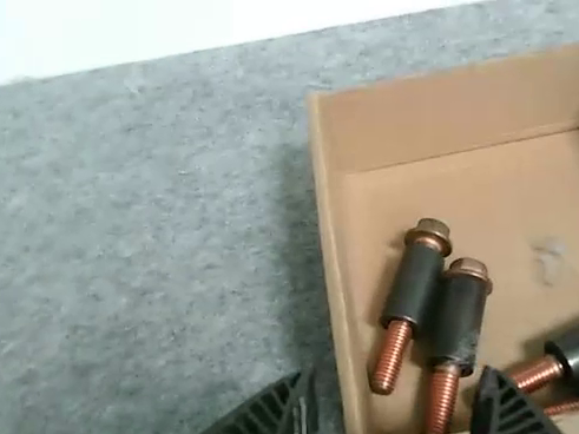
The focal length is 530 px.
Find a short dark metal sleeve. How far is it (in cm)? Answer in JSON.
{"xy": [418, 276], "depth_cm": 20.8}
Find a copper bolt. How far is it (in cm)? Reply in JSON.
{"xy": [399, 330], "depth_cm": 19.9}
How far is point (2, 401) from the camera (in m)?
0.218
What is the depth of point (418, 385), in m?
0.199
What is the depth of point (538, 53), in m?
0.229
